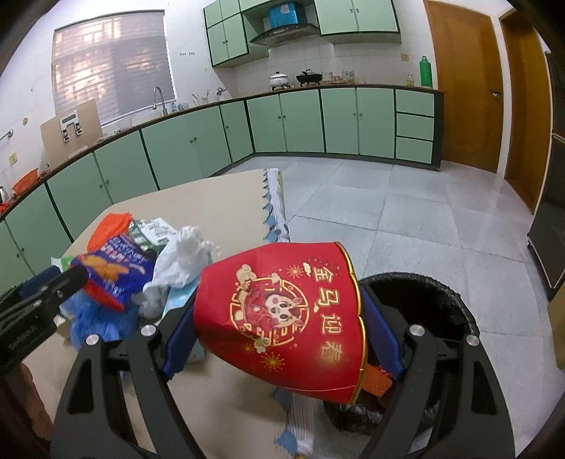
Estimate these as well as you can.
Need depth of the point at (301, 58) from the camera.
About 2.01 metres

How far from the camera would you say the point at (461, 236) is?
About 0.89 metres

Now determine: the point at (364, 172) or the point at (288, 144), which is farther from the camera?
The point at (288, 144)

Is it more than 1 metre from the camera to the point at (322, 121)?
Yes

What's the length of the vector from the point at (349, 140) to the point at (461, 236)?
About 1.42 metres

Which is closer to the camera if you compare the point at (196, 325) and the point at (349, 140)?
The point at (196, 325)

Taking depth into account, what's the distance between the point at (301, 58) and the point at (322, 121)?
About 1.03 metres

